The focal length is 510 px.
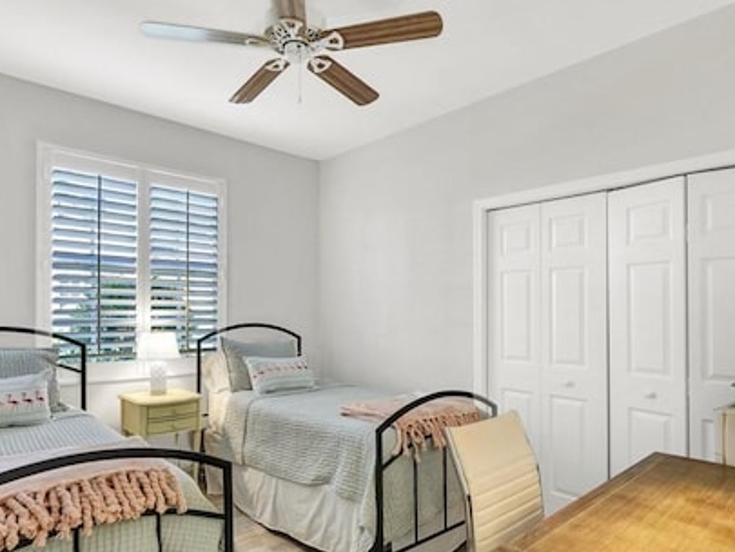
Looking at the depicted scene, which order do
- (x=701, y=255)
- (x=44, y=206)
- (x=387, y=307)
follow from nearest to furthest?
(x=701, y=255), (x=44, y=206), (x=387, y=307)

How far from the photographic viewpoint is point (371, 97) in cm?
271

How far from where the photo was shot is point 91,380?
329 cm

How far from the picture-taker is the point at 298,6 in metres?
2.04

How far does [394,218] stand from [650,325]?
2025mm

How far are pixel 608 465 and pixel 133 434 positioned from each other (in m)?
2.92

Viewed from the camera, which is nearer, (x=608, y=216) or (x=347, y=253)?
(x=608, y=216)

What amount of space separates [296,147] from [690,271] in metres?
3.12

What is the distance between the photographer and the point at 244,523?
3053 mm

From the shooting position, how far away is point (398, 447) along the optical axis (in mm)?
2440

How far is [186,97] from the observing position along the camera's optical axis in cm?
345

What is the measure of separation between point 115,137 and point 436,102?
227cm

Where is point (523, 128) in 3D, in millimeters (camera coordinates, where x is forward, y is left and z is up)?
(3416, -982, 928)

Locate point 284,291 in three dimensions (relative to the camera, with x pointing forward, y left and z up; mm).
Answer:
(4552, 759, -150)

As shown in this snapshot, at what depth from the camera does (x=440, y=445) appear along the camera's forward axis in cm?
263

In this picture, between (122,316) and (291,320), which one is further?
(291,320)

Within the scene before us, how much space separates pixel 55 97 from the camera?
335 centimetres

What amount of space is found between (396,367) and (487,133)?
186cm

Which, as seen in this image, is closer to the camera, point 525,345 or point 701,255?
point 701,255

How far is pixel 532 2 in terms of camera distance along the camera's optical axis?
2.55m

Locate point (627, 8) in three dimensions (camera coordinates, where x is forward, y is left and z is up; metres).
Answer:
(2.64, -1.23, 1.27)

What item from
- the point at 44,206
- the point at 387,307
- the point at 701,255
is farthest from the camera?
the point at 387,307

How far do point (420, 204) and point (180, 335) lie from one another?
6.87 ft
